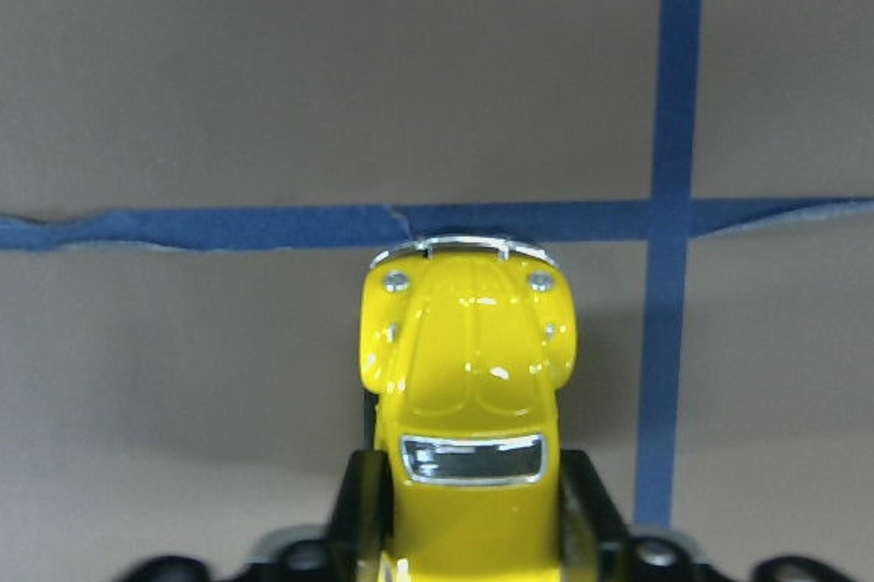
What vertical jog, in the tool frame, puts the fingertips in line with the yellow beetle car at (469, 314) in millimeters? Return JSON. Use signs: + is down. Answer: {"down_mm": -44}
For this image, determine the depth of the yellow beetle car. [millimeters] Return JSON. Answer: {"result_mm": 145}
